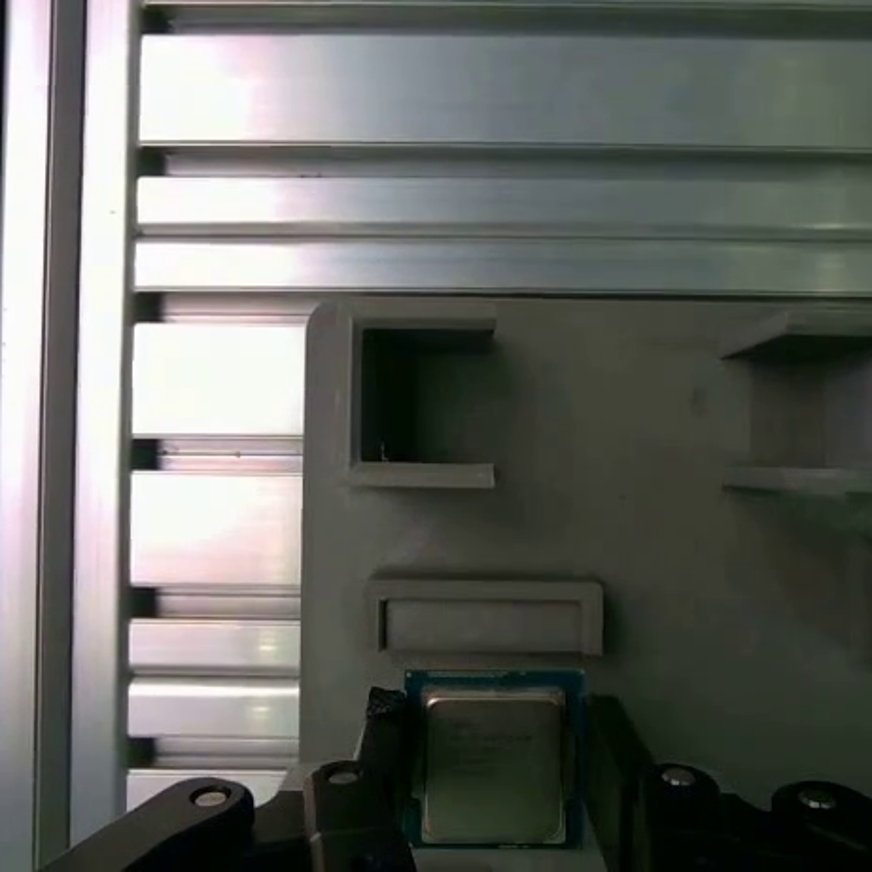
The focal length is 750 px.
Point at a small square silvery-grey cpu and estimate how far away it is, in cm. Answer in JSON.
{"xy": [496, 740], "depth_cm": 14.9}
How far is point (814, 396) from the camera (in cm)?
19.3
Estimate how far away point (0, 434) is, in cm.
20.1
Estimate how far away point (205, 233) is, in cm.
20.5
